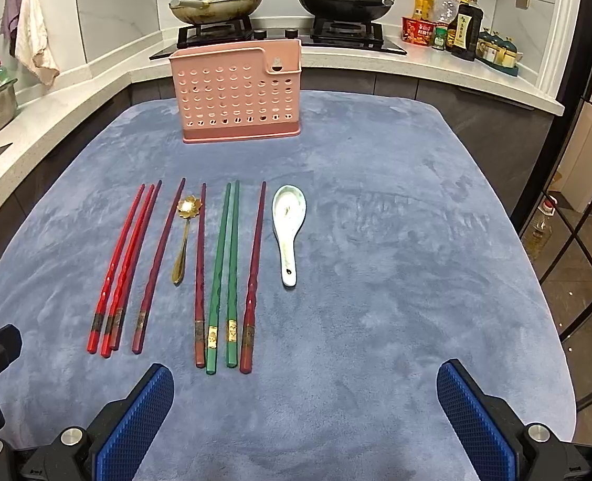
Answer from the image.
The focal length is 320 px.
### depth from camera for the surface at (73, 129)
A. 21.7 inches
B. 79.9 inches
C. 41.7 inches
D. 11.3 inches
A.

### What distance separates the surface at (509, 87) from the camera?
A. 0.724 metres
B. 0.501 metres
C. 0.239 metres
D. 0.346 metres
A.

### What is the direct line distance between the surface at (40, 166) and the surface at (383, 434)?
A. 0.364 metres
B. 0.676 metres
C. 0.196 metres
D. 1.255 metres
B.

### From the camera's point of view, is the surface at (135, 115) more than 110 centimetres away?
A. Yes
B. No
B.

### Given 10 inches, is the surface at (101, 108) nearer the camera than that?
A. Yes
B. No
B.

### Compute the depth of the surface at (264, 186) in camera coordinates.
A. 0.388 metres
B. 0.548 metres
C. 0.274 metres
A.

